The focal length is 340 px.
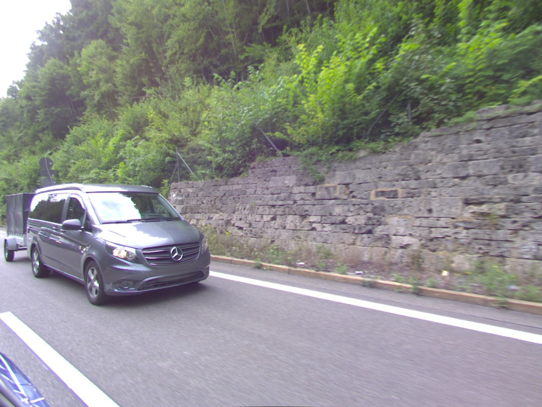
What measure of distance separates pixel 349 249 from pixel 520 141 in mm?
3650

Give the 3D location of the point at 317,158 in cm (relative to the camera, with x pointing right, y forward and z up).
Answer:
(120, 854, 112)

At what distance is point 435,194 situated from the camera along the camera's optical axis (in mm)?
6441

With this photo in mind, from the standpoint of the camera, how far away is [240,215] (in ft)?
33.1

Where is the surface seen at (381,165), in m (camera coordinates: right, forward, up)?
(2.43, 7.37, 0.82)

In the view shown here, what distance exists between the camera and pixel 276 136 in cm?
961

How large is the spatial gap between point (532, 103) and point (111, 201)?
9180 mm

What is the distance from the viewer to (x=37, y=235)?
7.24m

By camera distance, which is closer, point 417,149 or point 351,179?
point 417,149

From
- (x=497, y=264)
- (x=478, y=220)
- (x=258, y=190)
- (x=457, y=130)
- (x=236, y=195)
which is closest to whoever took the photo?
(x=497, y=264)

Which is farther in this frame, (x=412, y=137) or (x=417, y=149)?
(x=412, y=137)

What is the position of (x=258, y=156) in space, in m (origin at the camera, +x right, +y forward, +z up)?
(-0.37, 10.30, 1.39)

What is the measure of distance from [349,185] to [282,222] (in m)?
2.03

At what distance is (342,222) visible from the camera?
766cm

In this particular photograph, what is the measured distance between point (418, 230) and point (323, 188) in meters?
2.53

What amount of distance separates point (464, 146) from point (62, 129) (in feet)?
227

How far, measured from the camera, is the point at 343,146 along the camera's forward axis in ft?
28.1

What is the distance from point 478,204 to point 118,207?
7.74 metres

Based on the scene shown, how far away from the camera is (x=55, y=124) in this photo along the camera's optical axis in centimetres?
5397

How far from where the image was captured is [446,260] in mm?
5994

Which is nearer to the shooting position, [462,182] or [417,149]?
[462,182]

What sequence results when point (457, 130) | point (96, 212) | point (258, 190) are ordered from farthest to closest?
1. point (258, 190)
2. point (96, 212)
3. point (457, 130)

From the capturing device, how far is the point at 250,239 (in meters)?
9.47
